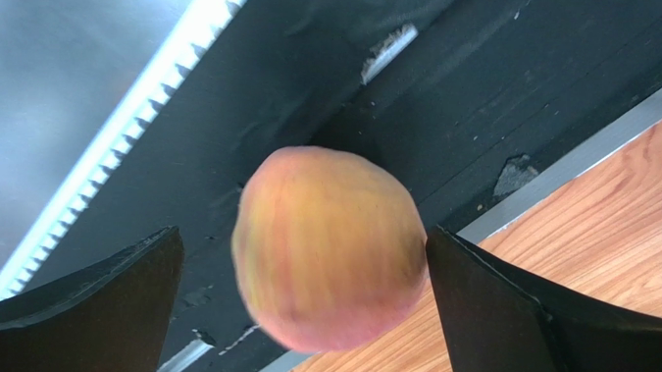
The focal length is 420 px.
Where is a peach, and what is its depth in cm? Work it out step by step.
Position in the image: (334, 239)
Opposite edges: (330, 149), (330, 351)
Size in the image = 351 - 149 = 202 px
Physical size ≈ 7.1 cm
Distance from the camera = focal length × physical size / size in the image = 420 × 7.1 / 202 = 14.8 cm
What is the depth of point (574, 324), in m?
0.067
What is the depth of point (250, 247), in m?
0.145
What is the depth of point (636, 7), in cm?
15.2
